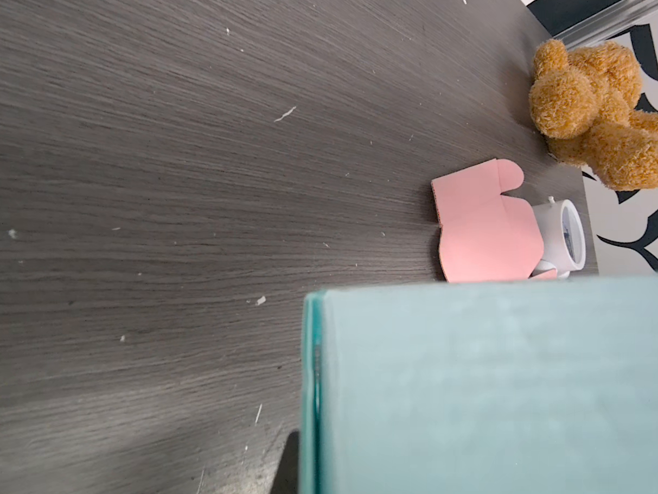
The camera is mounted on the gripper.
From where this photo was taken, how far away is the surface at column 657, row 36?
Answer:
That's 67.4 cm.
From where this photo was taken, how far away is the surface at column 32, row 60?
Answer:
That's 15.3 cm.
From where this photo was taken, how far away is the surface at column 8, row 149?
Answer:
That's 14.4 cm.
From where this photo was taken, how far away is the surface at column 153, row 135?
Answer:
That's 18.3 cm.
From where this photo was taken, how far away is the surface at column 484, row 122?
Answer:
That's 44.2 cm.
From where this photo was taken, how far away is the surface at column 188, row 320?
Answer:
That's 18.1 cm.
